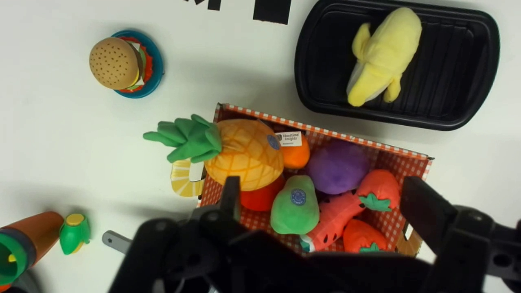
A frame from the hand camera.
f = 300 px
Scanning the photo from top to bottom, do you reach the yellow plush banana before the red black-seeded plush watermelon wedge?
=> Yes.
Which direction, left or right from the camera's perspective, does the yellow plush banana travel if someone pushes it directly toward the rounded green plush pear?
=> Left.
Looking at the front of a transparency of this image, is the yellow plush banana on the right or left of the rounded green plush pear?
=> Right.
One statement says the black ribbed tray seen at 452,73 is right of the image centre; another says it is left. Which should be accepted, the first or the second?
=> The first.
